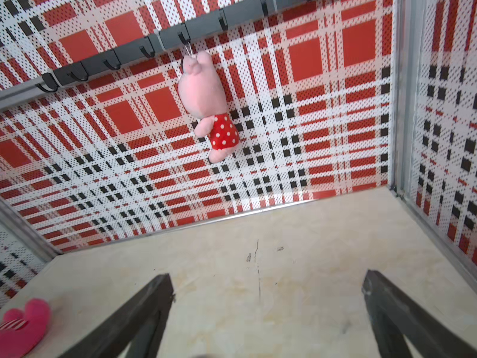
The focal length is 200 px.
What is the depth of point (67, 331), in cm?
45.0
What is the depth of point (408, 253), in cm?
40.2
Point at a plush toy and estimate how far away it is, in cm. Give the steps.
Location: (200, 90)
Edge pixels: (190, 113), (226, 99)
Apparent size = √((226 − 190)² + (113 − 99)²) = 39 px
True size ≈ 7.7 cm
Distance from the camera = focal length × true size / apparent size = 200 × 7.7 / 39 = 39.5 cm
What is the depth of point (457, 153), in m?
0.351
